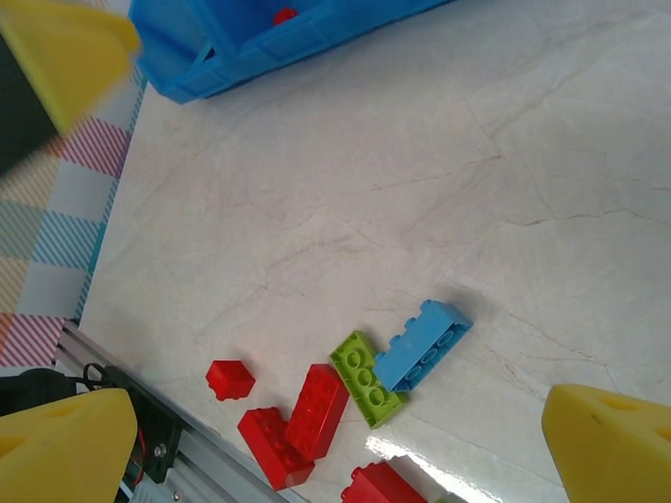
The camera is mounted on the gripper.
the green brick located at (352,358) forward separation from fingertips along the gripper's pointing direction (cm):
18
the green brick located at (352,358) horizontal side vs hand:
right
